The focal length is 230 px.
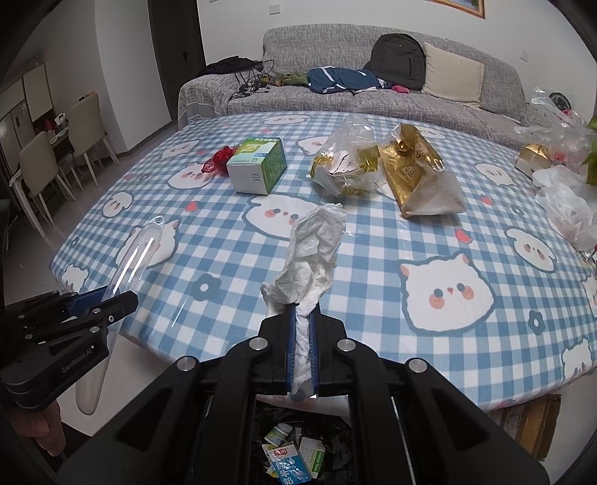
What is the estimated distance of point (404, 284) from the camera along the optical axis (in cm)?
18.8

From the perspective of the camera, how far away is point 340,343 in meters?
0.073

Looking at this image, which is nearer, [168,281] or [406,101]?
[168,281]

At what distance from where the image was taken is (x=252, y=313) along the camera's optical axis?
0.179m

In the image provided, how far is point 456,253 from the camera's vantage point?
205 mm

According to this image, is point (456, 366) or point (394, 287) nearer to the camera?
point (456, 366)

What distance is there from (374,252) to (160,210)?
292 millimetres

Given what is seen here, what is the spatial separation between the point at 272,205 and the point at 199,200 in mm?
112

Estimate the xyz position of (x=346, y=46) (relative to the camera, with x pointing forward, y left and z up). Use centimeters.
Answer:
(105.9, -26.7, 125.8)

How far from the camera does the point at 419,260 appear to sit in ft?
0.666

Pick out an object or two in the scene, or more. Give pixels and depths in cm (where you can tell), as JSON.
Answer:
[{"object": "crumpled white tissue", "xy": [313, 246], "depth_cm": 11.5}, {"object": "gold foil bag", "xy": [417, 172], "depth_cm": 23.2}, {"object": "grey sofa", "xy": [373, 93], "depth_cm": 92.8}, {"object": "black-lined trash bin", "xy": [299, 454]}]

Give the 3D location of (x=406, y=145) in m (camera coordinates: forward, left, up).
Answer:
(0.298, -0.153, 0.146)

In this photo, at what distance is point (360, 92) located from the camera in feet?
3.134

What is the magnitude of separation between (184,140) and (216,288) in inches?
18.66

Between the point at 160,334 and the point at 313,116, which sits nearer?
the point at 160,334

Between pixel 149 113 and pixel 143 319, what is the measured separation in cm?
298.1

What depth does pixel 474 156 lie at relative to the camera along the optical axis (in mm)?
363

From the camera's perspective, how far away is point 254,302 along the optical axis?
187mm
